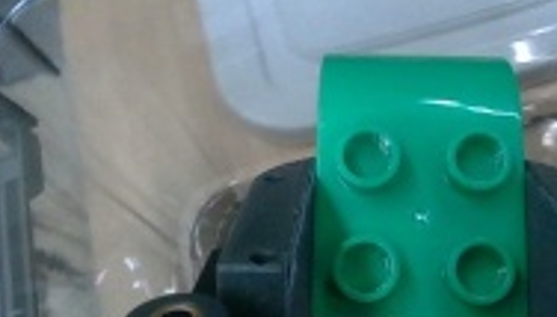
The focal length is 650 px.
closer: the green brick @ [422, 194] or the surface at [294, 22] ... The green brick @ [422, 194].
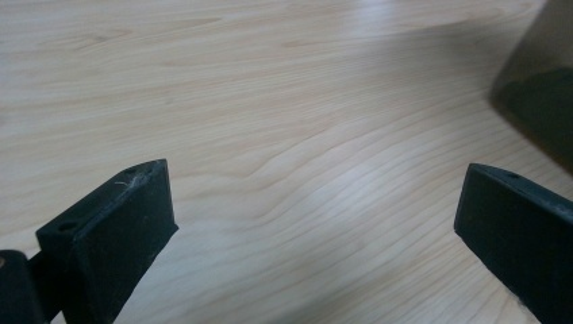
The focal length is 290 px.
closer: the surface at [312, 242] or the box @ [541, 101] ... The surface at [312, 242].
